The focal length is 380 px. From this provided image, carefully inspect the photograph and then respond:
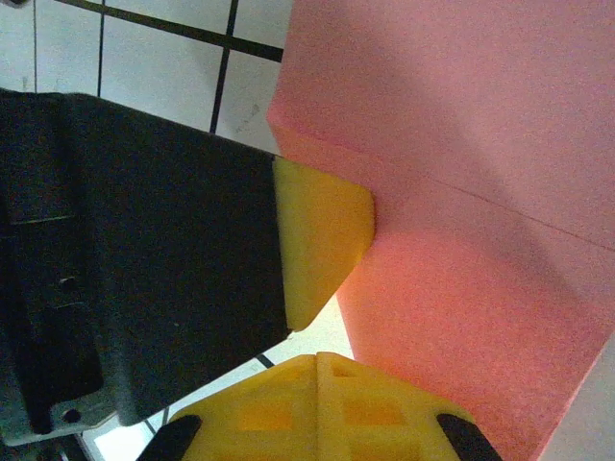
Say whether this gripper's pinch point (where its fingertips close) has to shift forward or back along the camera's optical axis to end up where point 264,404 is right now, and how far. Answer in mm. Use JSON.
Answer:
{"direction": "back", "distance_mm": 22}

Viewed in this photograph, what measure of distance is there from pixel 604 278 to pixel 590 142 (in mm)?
25

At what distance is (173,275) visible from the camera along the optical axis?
0.195 feet

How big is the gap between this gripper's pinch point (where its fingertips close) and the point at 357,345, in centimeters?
2.2

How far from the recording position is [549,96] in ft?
0.238

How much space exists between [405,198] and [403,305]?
28 millimetres

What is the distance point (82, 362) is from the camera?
0.062 m

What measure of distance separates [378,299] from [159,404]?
6.0 cm

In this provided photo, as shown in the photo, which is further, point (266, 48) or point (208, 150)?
point (266, 48)

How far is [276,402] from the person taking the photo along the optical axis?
7.1 centimetres

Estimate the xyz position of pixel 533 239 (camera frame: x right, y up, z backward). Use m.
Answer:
(0.047, -0.001, -0.078)

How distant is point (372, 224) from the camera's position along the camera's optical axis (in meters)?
0.100

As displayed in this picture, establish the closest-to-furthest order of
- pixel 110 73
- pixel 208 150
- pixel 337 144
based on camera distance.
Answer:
pixel 208 150 → pixel 337 144 → pixel 110 73

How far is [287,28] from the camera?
0.365 feet

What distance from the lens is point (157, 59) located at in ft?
0.519

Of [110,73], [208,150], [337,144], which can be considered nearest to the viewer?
[208,150]

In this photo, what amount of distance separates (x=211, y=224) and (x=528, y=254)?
0.211ft

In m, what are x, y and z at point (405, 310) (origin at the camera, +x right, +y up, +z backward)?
(0.026, -0.020, -0.099)

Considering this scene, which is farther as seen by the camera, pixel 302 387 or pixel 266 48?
pixel 266 48

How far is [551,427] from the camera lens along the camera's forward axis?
8.0cm

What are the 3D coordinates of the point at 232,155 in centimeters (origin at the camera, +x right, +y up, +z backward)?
(-1.3, 1.3, -6.4)

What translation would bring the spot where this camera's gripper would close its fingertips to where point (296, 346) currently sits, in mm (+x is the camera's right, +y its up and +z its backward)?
(-6, -3, -34)

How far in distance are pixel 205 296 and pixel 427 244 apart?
0.182ft

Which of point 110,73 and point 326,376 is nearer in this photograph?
point 326,376

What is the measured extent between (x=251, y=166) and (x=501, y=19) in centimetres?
5.9

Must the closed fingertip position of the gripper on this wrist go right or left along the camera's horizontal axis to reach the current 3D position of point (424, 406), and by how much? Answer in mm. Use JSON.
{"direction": "right", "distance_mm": 18}

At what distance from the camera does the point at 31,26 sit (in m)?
0.249
